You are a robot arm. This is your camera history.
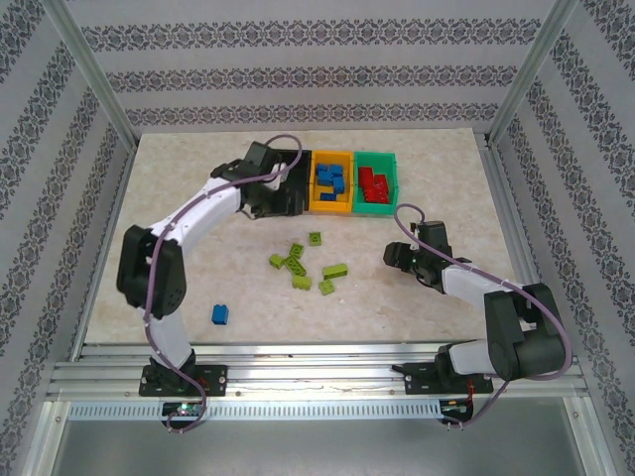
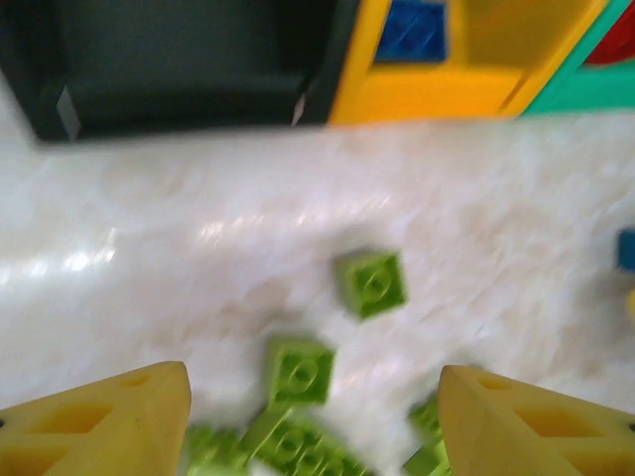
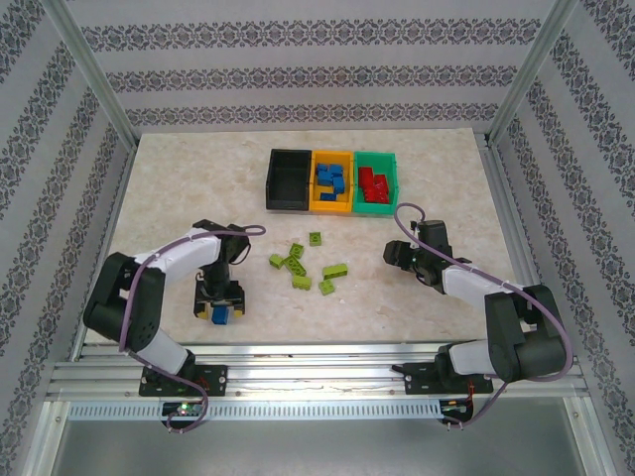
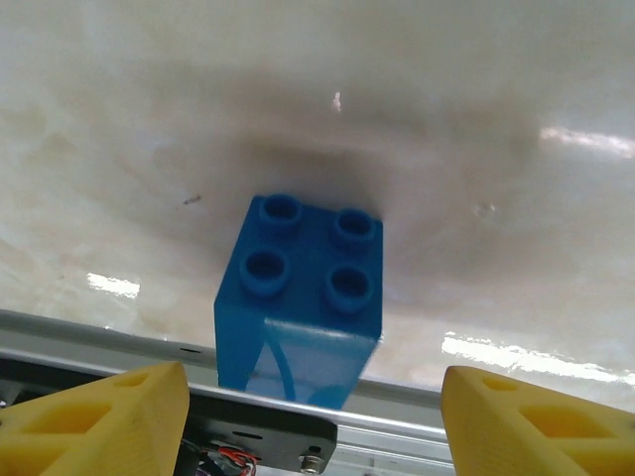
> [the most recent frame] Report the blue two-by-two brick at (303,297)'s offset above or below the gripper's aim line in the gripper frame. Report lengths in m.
0.029 up
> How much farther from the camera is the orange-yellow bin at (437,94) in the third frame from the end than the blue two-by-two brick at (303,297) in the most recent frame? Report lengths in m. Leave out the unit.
0.115
